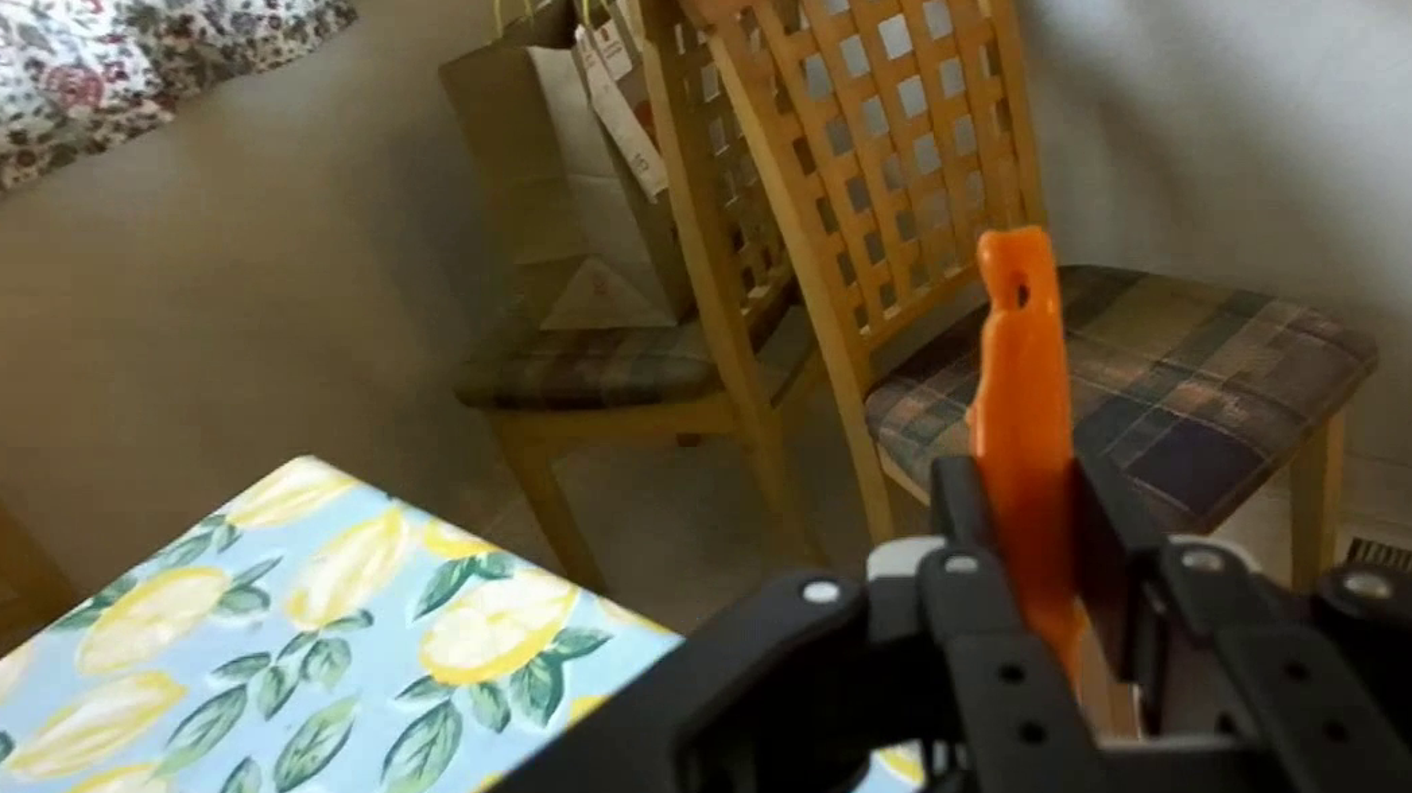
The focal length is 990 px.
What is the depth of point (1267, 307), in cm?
111.2
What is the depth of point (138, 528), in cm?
133.8
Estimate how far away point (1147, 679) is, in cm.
13.0
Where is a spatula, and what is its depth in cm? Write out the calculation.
Position in the image: (1030, 365)
Endpoints: (977, 465), (1071, 459)
Size in the image = sqrt((1071 - 977)^2 + (465 - 459)^2) = 94 px
True size: about 1.5 cm
Depth = focal length * true size / size in the image = 990 * 1.5 / 94 = 15.8 cm
